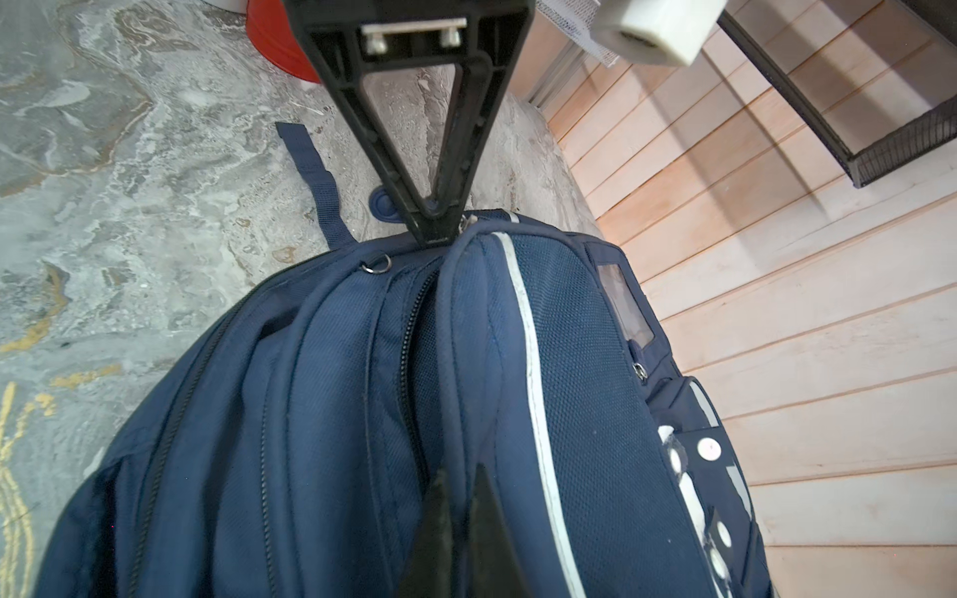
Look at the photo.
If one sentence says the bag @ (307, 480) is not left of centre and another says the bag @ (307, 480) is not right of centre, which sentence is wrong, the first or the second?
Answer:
the first
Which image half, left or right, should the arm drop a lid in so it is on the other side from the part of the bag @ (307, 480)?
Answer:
right
